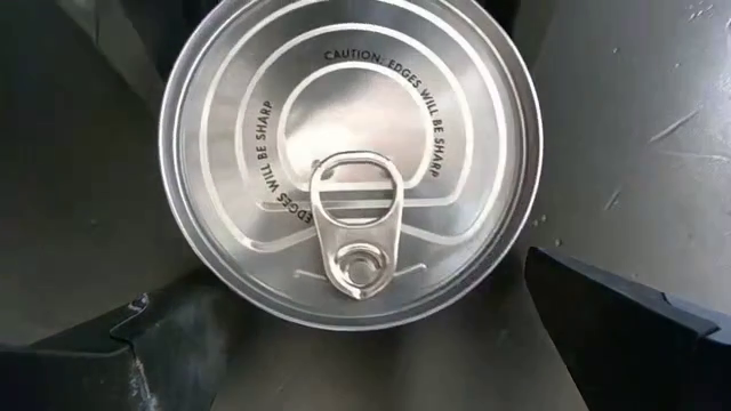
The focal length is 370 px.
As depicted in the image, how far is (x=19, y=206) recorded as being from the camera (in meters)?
0.10

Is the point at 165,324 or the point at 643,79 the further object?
the point at 643,79

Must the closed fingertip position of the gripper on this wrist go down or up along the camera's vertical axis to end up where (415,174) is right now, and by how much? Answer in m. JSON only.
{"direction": "up", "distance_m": 0.026}

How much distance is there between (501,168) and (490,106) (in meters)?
0.01

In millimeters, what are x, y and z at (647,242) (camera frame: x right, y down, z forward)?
(90, 12, 116)

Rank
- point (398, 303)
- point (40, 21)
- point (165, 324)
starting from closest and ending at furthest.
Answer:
point (165, 324) < point (398, 303) < point (40, 21)

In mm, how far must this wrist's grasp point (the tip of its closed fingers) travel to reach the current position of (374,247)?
26

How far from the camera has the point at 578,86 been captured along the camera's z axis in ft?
0.40

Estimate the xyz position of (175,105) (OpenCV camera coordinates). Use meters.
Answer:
(-0.043, -0.023, 0.084)

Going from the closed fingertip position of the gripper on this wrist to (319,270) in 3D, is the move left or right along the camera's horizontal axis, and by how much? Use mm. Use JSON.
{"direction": "left", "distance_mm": 21}

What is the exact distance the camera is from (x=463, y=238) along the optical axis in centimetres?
9.0

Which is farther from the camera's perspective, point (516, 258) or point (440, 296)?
point (516, 258)

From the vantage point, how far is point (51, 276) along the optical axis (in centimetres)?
10.2

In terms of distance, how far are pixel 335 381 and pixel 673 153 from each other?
0.422 ft

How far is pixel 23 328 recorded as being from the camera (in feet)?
0.33

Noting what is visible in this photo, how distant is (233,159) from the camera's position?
0.09 meters

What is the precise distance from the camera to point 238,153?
0.09m

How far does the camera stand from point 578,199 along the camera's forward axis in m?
0.12

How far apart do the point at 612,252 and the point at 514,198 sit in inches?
2.01

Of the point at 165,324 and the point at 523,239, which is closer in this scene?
the point at 165,324

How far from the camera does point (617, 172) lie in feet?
0.39

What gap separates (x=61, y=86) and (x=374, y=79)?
3.70 inches

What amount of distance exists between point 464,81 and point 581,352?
6.9 centimetres

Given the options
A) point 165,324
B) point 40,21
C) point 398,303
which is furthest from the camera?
point 40,21

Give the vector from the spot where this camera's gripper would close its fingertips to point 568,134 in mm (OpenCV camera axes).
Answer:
(55, -42, 9)

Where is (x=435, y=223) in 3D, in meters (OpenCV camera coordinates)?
(0.017, 0.004, 0.090)

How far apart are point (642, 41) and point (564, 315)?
10.0 centimetres
